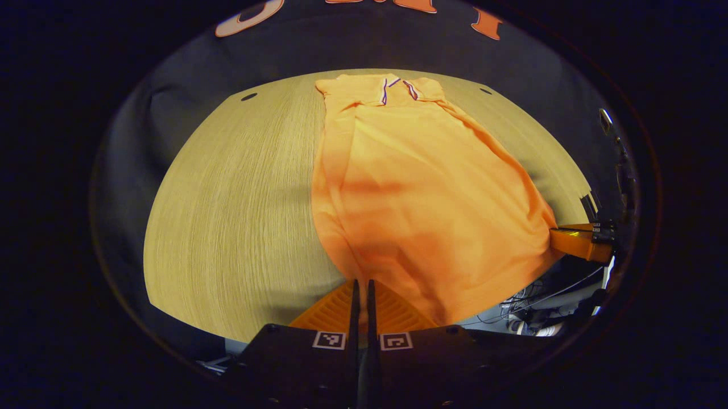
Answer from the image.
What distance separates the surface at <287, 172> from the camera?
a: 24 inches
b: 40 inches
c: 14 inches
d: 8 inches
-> d
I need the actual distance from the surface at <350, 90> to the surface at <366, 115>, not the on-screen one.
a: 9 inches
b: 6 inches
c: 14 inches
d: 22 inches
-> b
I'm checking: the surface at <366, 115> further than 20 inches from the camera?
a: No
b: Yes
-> a
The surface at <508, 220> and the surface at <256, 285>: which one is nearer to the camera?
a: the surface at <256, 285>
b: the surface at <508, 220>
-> a
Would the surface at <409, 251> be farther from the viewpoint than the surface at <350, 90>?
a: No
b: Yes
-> a
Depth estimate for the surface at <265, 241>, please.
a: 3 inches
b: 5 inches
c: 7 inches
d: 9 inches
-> c
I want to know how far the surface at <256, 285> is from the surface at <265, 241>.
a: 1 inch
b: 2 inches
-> b
